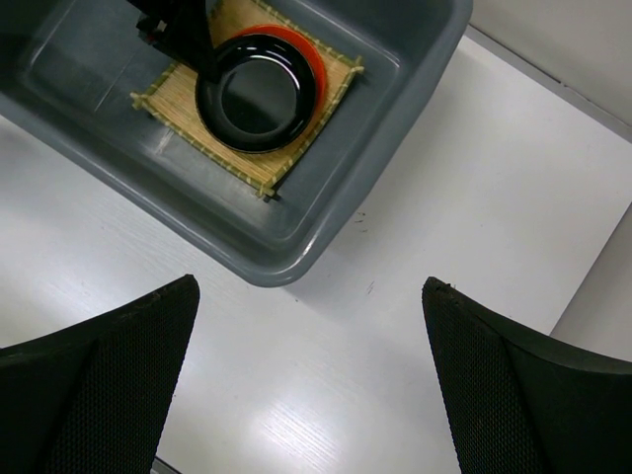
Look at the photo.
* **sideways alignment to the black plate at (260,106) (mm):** left by 81
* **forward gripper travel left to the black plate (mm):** 369
